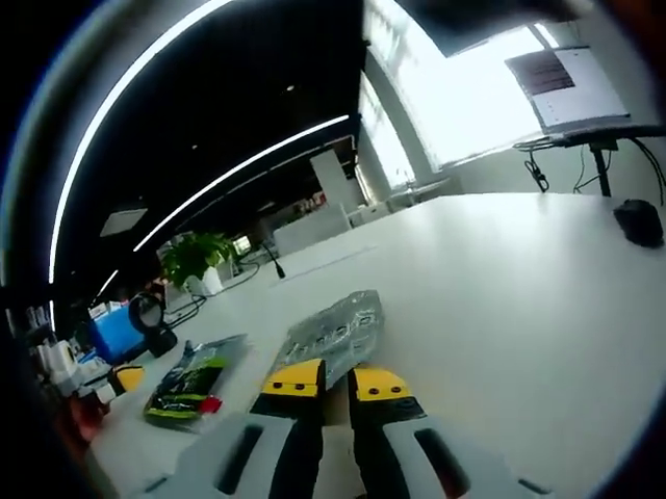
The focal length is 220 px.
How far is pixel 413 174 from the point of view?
97.48 inches

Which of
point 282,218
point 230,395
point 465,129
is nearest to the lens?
point 230,395

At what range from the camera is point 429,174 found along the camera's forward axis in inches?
79.50

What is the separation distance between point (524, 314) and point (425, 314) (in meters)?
0.088

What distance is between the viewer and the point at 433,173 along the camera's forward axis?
1.902 m

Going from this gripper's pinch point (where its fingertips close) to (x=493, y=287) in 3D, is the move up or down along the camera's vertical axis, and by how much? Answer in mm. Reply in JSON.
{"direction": "up", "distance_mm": 28}

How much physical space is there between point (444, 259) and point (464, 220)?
0.190m

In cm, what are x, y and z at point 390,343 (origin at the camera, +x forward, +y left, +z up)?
(15.8, -3.5, -6.7)

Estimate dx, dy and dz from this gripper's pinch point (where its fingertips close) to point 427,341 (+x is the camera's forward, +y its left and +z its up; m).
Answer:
(0.016, -0.048, -0.007)

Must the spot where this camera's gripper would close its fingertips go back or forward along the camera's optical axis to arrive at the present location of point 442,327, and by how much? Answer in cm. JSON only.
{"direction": "forward", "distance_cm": 2.3}

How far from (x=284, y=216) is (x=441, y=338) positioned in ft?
17.118

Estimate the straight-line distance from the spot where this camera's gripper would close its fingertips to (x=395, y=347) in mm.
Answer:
39

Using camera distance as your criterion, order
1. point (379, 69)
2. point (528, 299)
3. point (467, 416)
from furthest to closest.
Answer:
point (379, 69) → point (528, 299) → point (467, 416)

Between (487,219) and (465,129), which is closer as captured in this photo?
(487,219)

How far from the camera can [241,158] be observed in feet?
11.367

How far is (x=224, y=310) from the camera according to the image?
490 millimetres

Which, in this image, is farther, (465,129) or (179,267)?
(465,129)

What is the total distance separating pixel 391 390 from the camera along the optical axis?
0.260ft

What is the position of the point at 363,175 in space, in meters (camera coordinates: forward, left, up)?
(5.319, -0.471, 2.060)

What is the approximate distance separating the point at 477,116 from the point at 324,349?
1478mm

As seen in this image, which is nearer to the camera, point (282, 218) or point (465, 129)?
point (465, 129)

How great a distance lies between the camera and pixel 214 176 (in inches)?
137.67

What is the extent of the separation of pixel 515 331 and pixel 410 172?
2821 mm

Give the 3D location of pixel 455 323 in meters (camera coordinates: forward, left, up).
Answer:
(0.147, -0.084, -0.051)

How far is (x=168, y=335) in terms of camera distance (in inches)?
13.12

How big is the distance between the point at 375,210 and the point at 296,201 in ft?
8.776

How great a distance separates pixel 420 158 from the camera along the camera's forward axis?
2055mm
